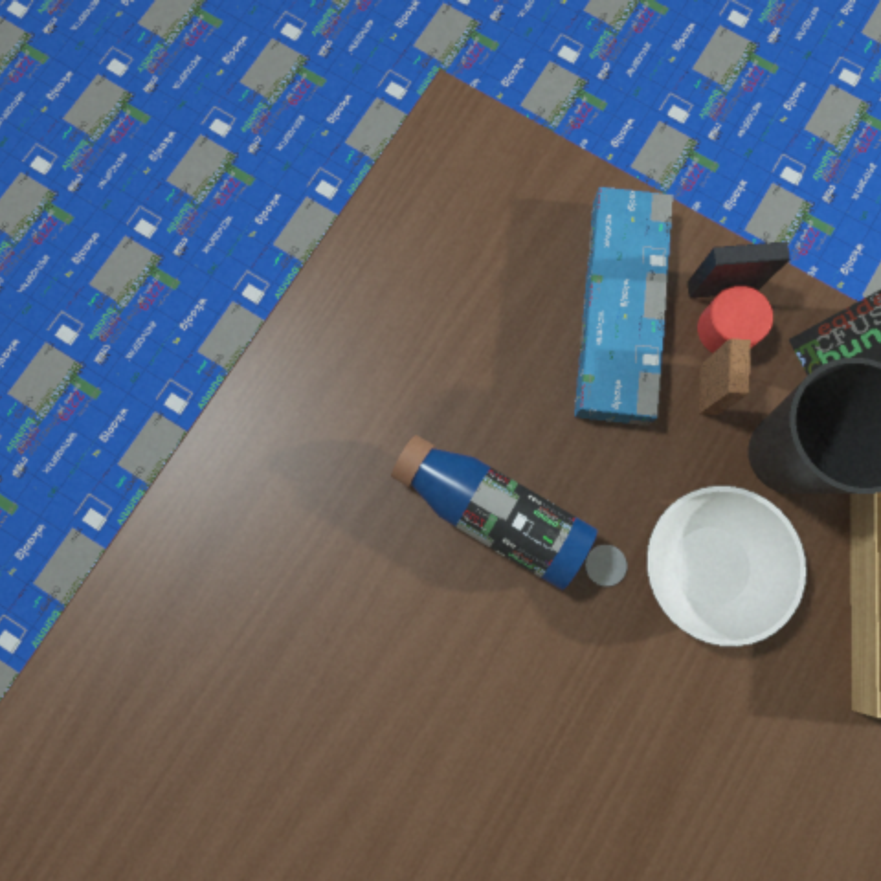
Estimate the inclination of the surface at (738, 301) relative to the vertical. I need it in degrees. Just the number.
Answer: 90
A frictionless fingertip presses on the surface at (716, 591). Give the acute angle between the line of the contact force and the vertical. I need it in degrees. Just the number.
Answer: 0
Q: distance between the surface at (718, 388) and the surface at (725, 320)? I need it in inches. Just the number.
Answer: 1.9
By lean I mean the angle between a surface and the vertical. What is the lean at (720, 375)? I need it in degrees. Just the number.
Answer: 0
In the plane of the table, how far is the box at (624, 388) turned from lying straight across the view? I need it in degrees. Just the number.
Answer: 83
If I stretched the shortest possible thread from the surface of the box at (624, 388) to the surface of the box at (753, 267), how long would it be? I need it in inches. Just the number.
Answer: 0.7
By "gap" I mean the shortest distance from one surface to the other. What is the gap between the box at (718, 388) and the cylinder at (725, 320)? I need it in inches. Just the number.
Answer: 0.3
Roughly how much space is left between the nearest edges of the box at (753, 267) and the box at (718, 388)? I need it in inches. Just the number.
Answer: 1.8
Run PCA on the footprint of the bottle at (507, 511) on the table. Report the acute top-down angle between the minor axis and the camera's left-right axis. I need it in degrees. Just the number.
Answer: 56
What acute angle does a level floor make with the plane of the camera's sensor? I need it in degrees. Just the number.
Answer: 11
